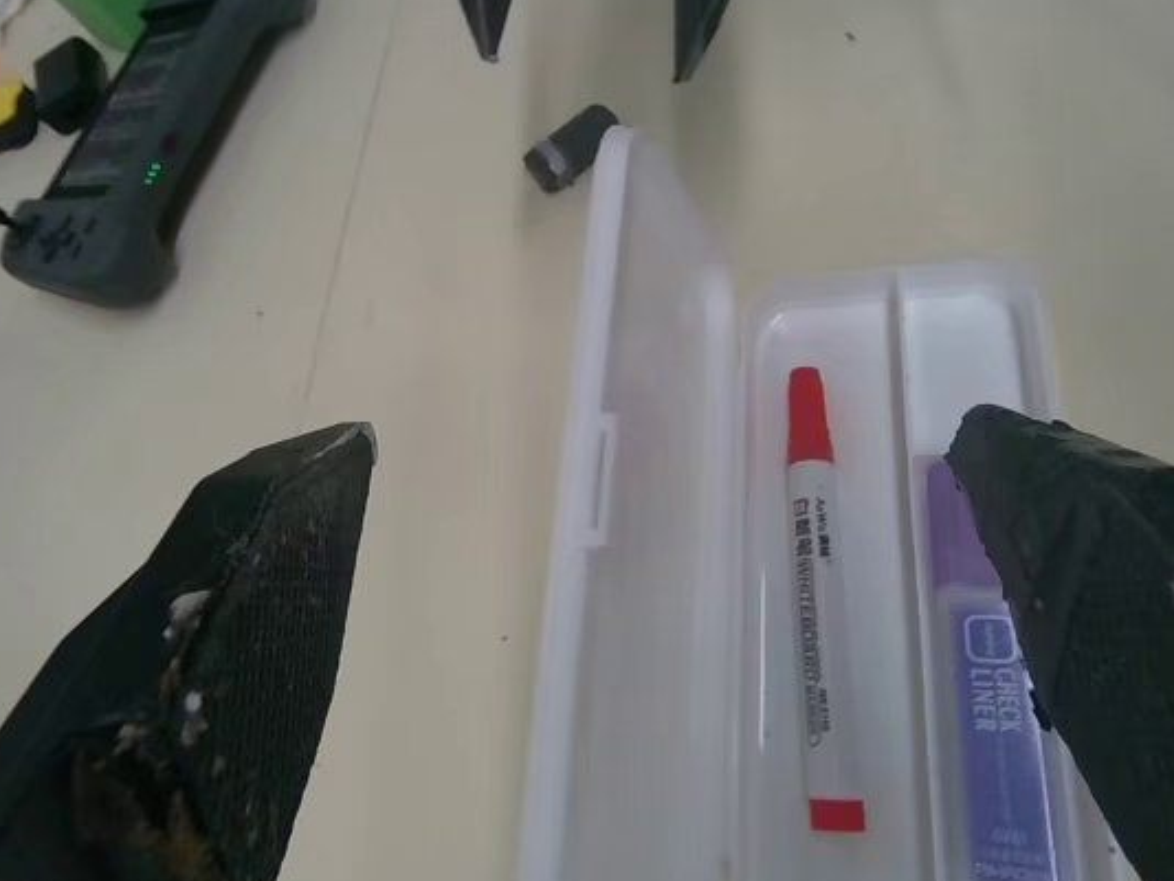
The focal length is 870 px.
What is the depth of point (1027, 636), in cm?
8.6
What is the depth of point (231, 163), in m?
0.435
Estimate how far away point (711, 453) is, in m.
0.254
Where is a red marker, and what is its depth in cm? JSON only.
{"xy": [821, 609], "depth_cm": 23.2}
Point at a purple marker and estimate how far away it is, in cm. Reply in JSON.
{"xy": [997, 785], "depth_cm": 20.1}
